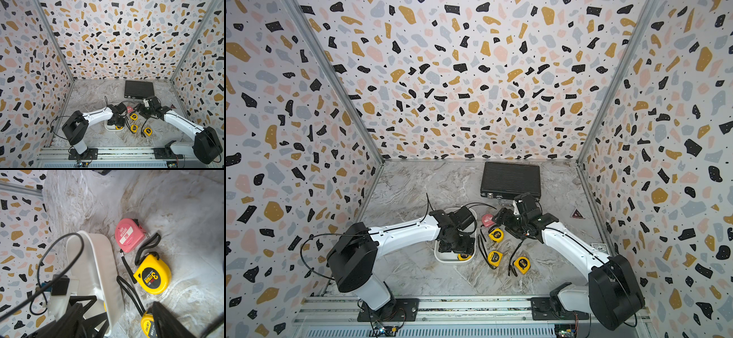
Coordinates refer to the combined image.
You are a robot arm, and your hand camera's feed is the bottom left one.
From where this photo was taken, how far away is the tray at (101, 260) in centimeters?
20.7 centimeters.

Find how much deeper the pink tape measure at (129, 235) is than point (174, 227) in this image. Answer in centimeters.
4.1 centimeters.

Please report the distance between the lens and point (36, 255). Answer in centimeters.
63.4 centimeters.

